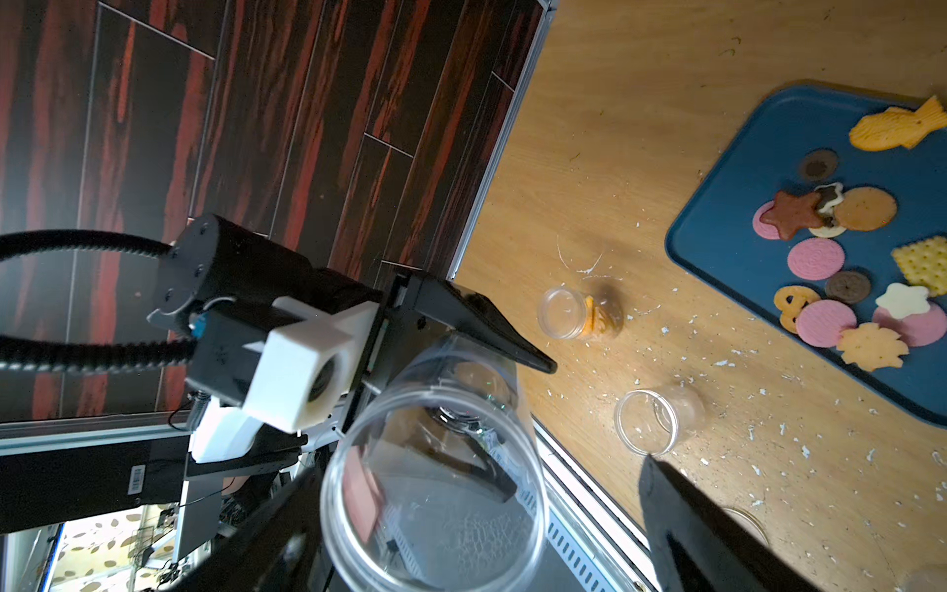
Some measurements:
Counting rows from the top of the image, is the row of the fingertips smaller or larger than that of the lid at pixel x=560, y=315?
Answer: The row number is larger for the fingertips.
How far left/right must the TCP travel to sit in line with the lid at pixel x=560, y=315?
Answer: Roughly 10 centimetres to the right.
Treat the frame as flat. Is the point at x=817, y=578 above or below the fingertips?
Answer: The point at x=817, y=578 appears below the fingertips in the frame.
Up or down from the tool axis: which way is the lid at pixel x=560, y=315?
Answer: It's down.
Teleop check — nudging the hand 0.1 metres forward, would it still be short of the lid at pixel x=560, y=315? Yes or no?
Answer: Yes
